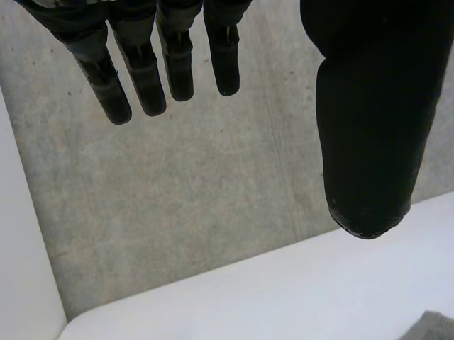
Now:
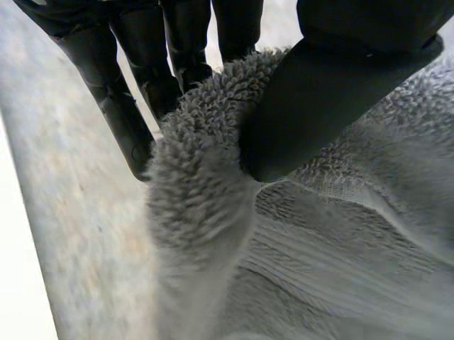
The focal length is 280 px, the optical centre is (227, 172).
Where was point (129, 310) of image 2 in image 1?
[93, 168]
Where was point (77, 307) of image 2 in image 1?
[44, 159]
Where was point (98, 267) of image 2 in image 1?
[66, 127]
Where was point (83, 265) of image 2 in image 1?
[51, 124]
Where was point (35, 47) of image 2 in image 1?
out of view
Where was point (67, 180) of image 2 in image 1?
[36, 41]
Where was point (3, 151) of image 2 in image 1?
out of view
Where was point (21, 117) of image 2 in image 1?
out of view
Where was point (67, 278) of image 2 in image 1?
[35, 132]
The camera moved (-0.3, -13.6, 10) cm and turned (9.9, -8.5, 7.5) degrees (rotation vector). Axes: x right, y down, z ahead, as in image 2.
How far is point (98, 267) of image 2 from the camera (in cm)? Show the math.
Match in image 1: (66, 127)
Lens distortion: small
With the camera's turn undone = (66, 127) rotated by (-9.9, 8.5, -7.5) degrees = (117, 194)
Parallax in y = 194 - 267 = -73 px
Pixels from centre = 194 - 172 = 22 px
Depth = (focal length * move down - pixels from centre * move ahead) / parallax = (280 * (-13.6) - 22 * 10) / (-73) = (-3808 - 220) / (-73) = -4028 / (-73) = 55.2 cm
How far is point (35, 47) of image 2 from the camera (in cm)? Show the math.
Match in image 1: out of view, so can't triangulate
Depth ≈ 61.1 cm
